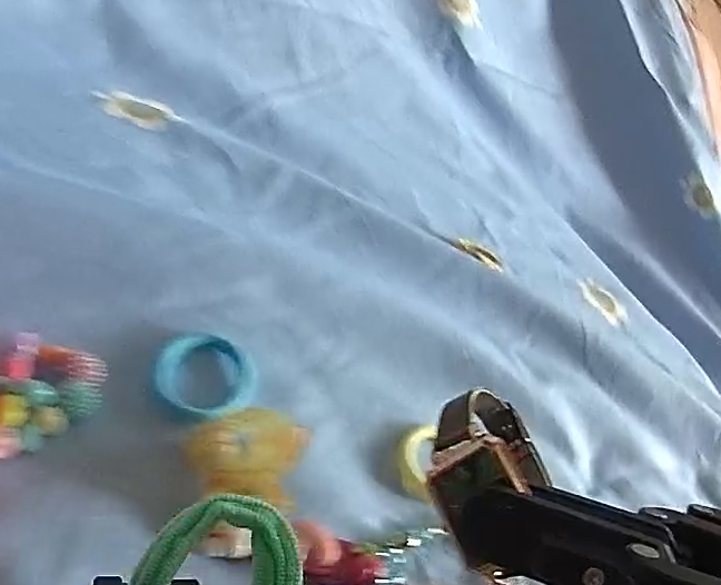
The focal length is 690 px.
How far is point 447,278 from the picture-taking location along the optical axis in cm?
36.4

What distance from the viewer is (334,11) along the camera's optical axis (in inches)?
19.65

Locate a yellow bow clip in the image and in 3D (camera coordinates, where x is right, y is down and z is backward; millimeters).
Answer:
(247,457), at (-33, 48, -195)

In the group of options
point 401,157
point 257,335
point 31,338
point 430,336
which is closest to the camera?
point 31,338

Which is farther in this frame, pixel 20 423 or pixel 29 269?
pixel 29 269

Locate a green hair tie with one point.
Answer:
[264,574]

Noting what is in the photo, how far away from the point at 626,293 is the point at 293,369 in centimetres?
37.6

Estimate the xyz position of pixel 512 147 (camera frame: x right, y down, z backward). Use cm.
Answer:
(13.9, -12.9, -59.4)

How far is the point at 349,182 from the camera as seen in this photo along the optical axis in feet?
1.349

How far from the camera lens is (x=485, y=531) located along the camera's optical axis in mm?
166

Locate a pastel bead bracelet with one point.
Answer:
(25,402)

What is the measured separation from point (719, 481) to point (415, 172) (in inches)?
11.14

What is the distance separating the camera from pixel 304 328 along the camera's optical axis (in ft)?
0.928

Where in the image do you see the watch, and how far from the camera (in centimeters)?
(481, 440), 17.2 centimeters

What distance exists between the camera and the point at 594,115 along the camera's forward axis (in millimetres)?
675

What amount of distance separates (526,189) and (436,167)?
119 mm

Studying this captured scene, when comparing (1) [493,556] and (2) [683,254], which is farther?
(2) [683,254]

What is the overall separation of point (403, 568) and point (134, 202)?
0.186 m

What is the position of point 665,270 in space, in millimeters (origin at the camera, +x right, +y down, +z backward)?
(309, -34, -640)

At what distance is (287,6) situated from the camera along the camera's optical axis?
1.551ft

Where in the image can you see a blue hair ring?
(203, 376)

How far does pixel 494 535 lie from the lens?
16.4cm
